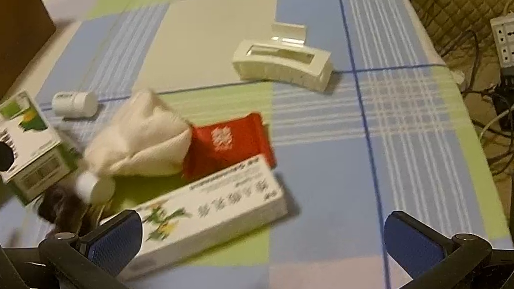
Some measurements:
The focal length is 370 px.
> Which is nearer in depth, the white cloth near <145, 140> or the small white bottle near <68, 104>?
The white cloth.
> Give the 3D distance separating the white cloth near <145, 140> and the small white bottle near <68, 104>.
155 millimetres.
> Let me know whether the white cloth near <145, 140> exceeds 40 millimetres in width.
Yes.
